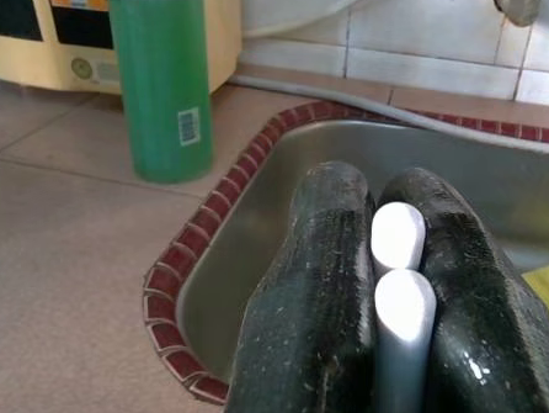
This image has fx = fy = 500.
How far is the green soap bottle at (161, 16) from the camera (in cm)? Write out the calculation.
Physical size: about 5.8 cm
Edge pixels: (111, 24), (203, 11)
Size in pixels = sqrt((203 - 111)^2 + (24 - 11)^2) = 93 px
Depth = focal length * physical size / size in pixels = 500 * 5.8 / 93 = 31.2 cm
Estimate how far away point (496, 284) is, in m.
0.062
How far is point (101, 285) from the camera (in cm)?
27.2
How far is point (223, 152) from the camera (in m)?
0.407
